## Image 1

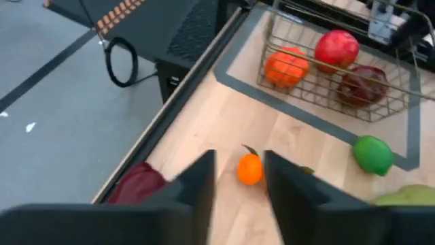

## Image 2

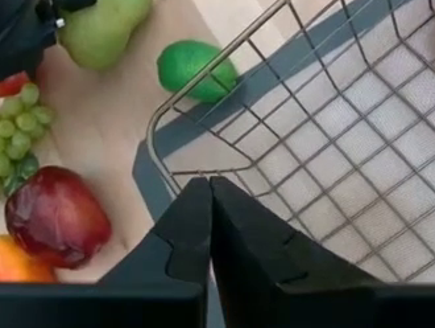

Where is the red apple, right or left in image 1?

Right.

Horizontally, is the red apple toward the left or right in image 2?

Left.

